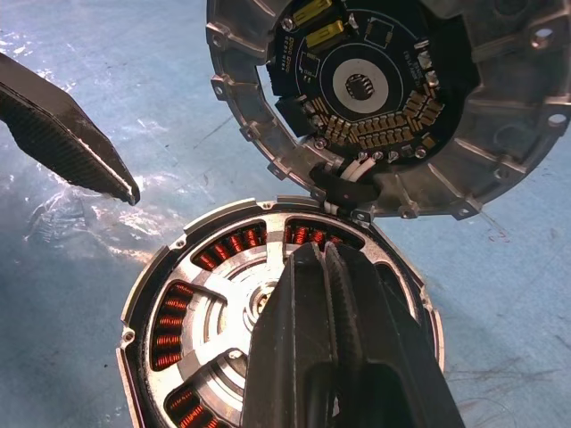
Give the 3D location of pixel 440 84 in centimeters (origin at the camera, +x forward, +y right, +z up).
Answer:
(8.2, 3.7, 3.1)

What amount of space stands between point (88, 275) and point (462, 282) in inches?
6.42

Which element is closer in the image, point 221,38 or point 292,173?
point 221,38

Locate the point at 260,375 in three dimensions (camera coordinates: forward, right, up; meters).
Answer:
(0.060, -0.003, -0.027)

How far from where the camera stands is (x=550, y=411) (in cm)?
12.1

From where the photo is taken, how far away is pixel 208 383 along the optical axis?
10.2 centimetres

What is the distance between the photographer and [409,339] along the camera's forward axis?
62 mm

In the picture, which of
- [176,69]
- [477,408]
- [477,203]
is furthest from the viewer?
[176,69]

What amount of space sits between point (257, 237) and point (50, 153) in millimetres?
73

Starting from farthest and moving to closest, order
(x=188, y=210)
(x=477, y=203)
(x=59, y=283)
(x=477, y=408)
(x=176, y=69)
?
(x=176, y=69)
(x=188, y=210)
(x=59, y=283)
(x=477, y=408)
(x=477, y=203)

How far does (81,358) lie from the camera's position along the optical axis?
13.3 centimetres

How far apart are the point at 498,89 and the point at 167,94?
0.695 ft

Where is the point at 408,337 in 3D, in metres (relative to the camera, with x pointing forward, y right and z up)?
(0.062, 0.023, -0.022)

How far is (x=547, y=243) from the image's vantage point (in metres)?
0.161

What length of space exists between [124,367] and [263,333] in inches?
2.00

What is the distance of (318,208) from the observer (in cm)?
12.4

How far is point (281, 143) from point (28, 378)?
12.6 cm

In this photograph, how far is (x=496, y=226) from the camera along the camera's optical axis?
167mm

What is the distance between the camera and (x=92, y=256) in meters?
0.161

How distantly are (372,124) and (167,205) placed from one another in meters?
0.117

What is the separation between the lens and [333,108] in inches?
4.10

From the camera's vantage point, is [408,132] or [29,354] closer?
[408,132]

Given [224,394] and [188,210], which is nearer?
[224,394]
